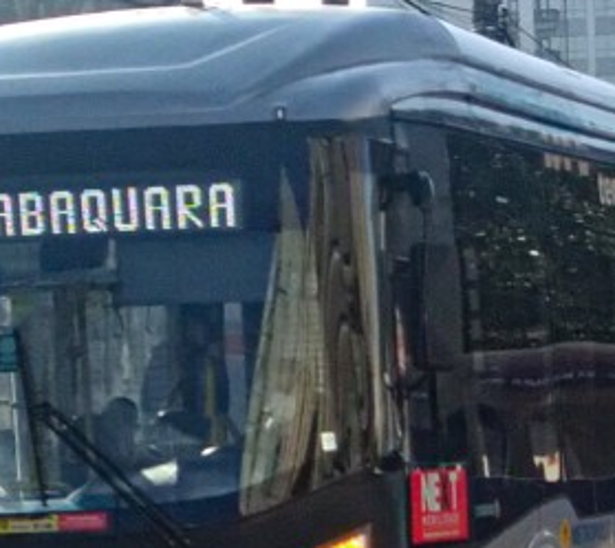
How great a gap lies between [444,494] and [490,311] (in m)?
1.13

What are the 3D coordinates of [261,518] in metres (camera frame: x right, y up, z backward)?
(-0.17, -0.91, -10.35)

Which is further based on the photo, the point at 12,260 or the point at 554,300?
the point at 554,300

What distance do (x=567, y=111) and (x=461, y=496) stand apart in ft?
9.37

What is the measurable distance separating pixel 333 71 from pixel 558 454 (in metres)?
2.61

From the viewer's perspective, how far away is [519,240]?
1254 cm

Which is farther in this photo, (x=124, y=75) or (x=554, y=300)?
(x=554, y=300)

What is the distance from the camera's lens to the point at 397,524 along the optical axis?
10711 mm

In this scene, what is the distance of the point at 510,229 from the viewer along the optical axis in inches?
490

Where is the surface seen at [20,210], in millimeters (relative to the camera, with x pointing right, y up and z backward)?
(-1099, 244, -10722)

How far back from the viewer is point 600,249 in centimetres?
1370

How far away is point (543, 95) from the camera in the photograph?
13309 mm

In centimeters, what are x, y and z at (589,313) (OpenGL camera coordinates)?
(137, -19, -1344)

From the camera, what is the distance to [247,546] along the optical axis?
33.8ft

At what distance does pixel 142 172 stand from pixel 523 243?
2522 millimetres

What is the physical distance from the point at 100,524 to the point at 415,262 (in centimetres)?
171

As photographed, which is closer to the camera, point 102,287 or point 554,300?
point 102,287

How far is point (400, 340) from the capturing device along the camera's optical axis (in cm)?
1089

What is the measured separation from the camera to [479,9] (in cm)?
2449

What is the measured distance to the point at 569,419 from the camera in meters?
13.0

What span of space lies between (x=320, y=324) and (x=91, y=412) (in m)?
0.93
